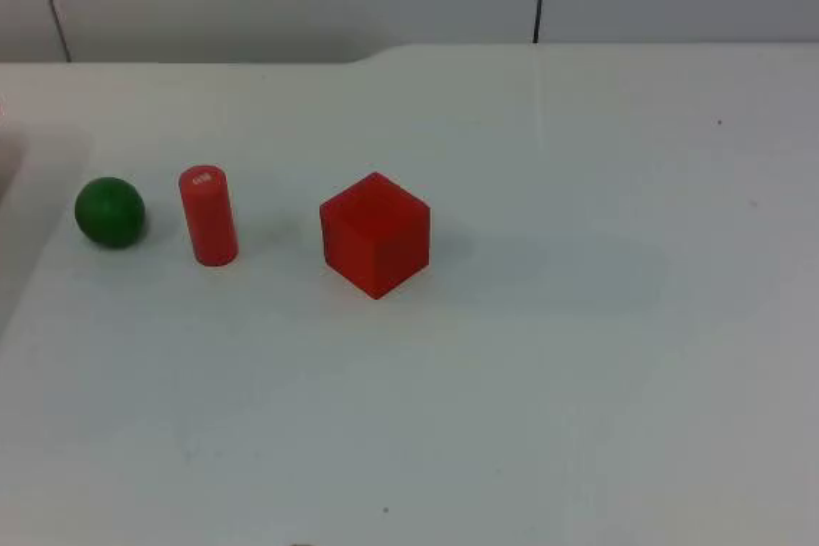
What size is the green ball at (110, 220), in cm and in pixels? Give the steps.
Physical size ≈ 4.4 cm
Edges: (110, 177), (110, 247)
Size in the image = 247 - 177 = 70 px
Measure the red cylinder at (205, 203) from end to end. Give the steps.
Physical size ≈ 6.5 cm
Edges: (199, 165), (217, 265)
Size in the image = sqrt((217 - 199)^2 + (265 - 165)^2) = 102 px
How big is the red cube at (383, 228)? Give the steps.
Physical size ≈ 7.3 cm
Edges: (330, 265), (422, 202)
Size in the image = sqrt((422 - 330)^2 + (265 - 202)^2) = 112 px
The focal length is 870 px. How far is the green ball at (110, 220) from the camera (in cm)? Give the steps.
Depth = focal length * physical size / size in the image = 870 * 4.4 / 70 = 54.7 cm
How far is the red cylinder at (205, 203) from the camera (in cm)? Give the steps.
Depth = focal length * physical size / size in the image = 870 * 6.5 / 102 = 55.4 cm
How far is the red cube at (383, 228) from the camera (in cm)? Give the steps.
Depth = focal length * physical size / size in the image = 870 * 7.3 / 112 = 56.7 cm
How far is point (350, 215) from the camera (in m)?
0.530
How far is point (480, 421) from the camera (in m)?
0.483
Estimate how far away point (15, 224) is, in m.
0.611
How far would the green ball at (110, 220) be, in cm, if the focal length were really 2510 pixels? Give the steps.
Depth = focal length * physical size / size in the image = 2510 * 4.4 / 70 = 157.8 cm
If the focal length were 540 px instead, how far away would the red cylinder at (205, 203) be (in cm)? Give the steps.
Depth = focal length * physical size / size in the image = 540 * 6.5 / 102 = 34.4 cm
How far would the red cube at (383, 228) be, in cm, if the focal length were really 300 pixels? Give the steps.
Depth = focal length * physical size / size in the image = 300 * 7.3 / 112 = 19.6 cm
